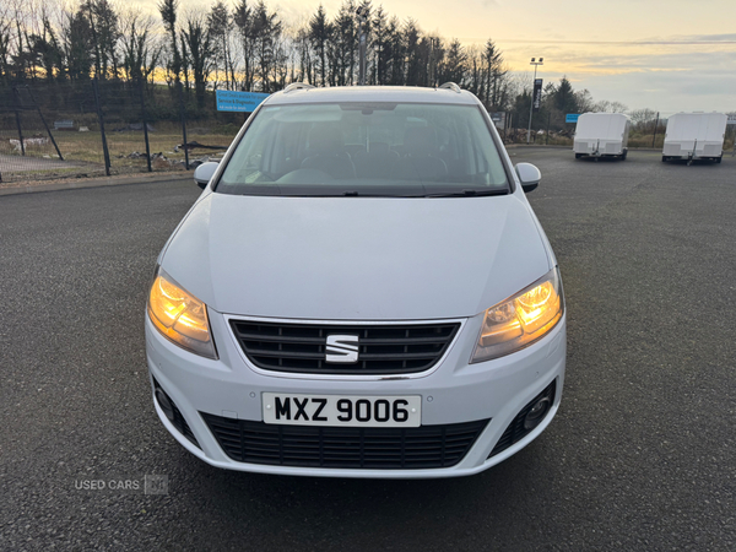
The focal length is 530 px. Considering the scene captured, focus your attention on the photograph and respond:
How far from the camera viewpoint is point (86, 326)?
397 cm

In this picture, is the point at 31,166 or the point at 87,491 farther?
the point at 31,166

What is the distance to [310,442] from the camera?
1.89 meters

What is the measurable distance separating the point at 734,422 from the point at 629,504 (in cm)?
108

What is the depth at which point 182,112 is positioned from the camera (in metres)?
15.7

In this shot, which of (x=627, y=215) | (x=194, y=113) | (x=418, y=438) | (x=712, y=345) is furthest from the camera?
(x=194, y=113)

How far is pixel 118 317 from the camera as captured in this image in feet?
13.7

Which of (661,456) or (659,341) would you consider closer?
(661,456)

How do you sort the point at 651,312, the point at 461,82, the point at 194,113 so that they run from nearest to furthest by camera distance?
the point at 651,312
the point at 194,113
the point at 461,82

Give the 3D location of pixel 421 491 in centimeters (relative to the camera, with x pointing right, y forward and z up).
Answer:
(22, 222, -91)

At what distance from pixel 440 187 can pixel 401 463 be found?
1.56 metres

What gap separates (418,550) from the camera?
192cm

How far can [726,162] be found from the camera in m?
26.8

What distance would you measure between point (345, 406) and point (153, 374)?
0.85 meters

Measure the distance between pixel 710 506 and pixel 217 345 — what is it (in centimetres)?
207

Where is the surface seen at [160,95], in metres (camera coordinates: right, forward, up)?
(-7.47, 18.97, 6.50)

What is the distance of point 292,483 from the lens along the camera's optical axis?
227cm

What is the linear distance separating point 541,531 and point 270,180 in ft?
7.16

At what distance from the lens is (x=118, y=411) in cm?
283

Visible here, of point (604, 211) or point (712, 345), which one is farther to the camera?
point (604, 211)

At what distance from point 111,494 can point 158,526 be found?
329 millimetres

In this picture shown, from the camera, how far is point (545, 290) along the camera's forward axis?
2160 mm

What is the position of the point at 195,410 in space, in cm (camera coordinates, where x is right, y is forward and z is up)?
(-64, 196, -50)
